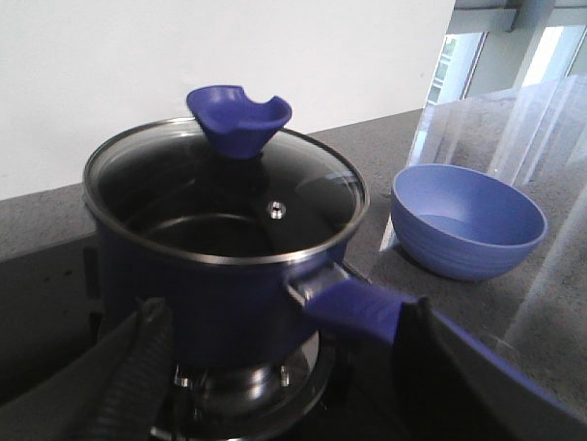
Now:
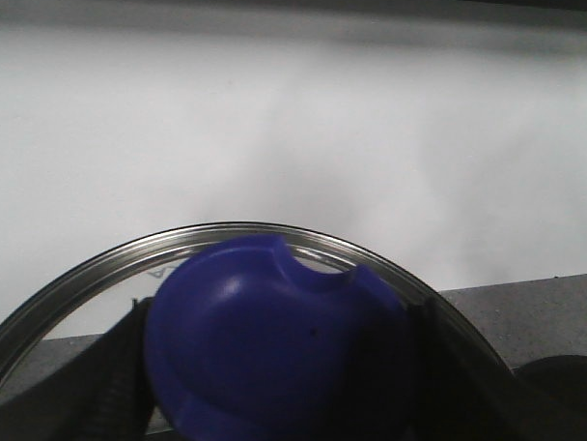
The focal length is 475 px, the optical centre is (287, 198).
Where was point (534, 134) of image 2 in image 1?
[191, 4]
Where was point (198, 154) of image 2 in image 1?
out of view
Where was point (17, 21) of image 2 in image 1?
out of view
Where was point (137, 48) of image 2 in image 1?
out of view
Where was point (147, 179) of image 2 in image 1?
out of view
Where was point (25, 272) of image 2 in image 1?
out of view
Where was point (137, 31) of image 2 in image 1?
out of view
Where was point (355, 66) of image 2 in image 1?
out of view
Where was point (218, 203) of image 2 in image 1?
out of view
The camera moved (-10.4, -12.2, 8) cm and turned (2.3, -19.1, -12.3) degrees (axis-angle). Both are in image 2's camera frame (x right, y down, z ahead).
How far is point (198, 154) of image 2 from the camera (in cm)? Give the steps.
In image 1: out of view, so can't triangulate
Depth by eye ≈ 33.5 cm
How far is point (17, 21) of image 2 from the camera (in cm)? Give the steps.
In image 1: out of view, so can't triangulate
Depth by eye ≈ 25.8 cm
